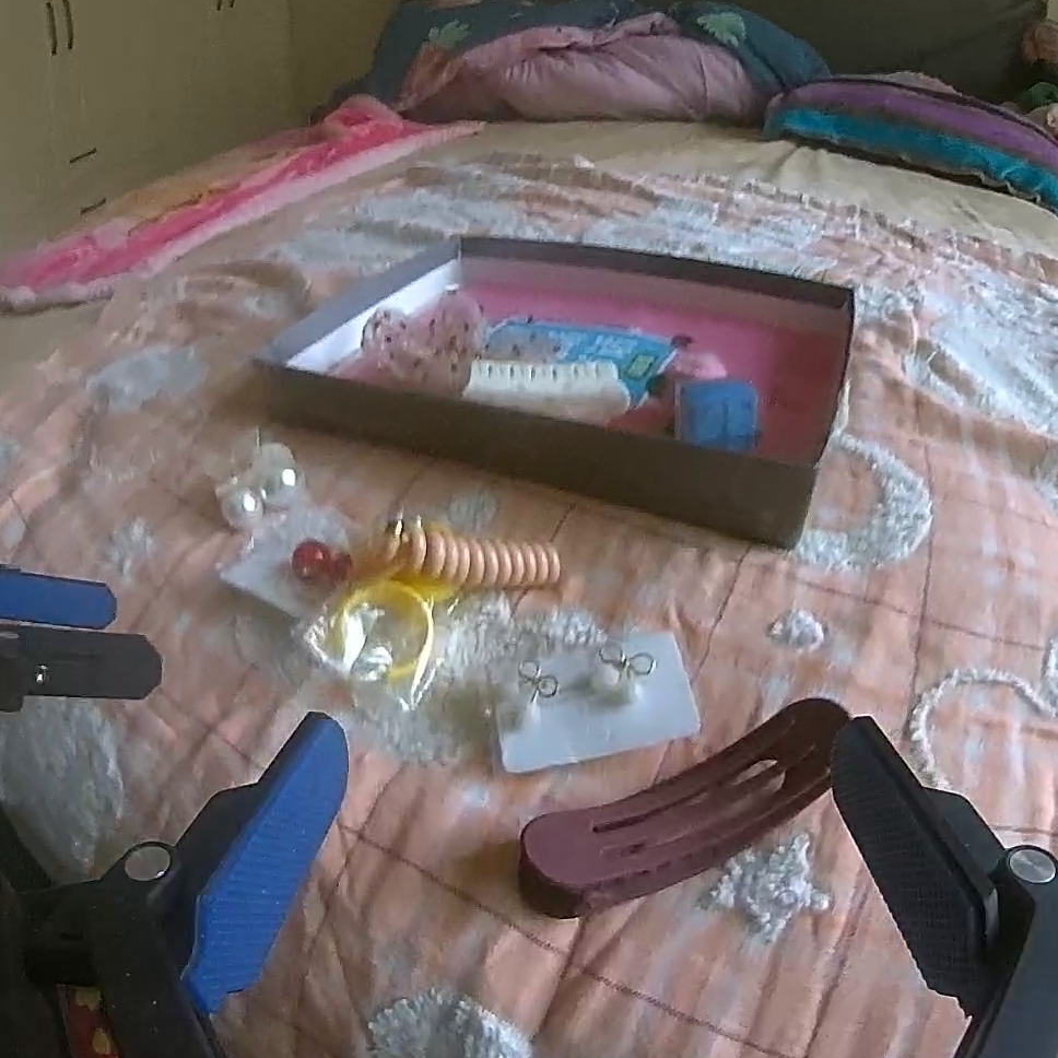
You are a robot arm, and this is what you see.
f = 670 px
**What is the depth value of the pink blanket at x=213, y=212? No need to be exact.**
It's about 74 cm away.

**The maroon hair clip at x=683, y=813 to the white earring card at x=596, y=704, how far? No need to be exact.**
About 5 cm apart.

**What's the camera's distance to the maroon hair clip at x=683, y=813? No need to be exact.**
About 19 cm from the camera.

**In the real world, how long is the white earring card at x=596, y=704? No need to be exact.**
Estimated 6 cm.

